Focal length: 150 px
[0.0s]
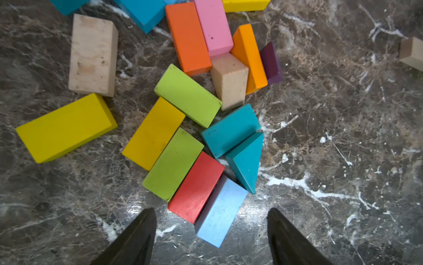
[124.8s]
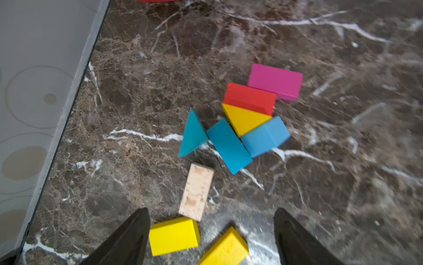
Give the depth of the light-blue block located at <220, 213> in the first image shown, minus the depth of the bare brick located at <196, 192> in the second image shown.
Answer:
-3.1 cm
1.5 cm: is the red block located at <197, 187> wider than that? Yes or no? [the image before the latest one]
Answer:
yes
